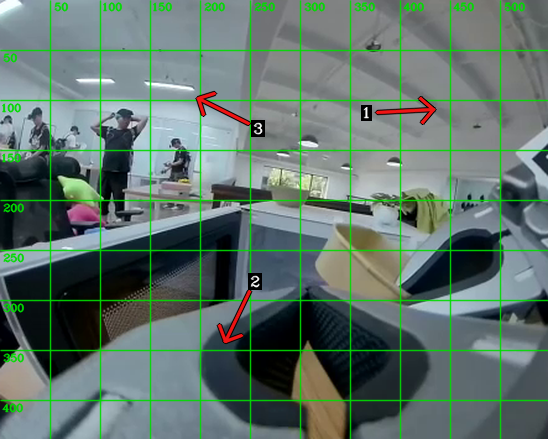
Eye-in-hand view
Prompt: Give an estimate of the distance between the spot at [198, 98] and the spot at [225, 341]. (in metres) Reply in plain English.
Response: Straight line: 5.84 metres.

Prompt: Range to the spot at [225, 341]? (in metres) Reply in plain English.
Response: 0.06 metres or so.

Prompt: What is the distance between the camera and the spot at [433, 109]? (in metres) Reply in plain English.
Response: The spot at [433, 109] sits about 3.12 metres away.

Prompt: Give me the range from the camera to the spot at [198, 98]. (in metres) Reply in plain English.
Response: 4.40 metres.

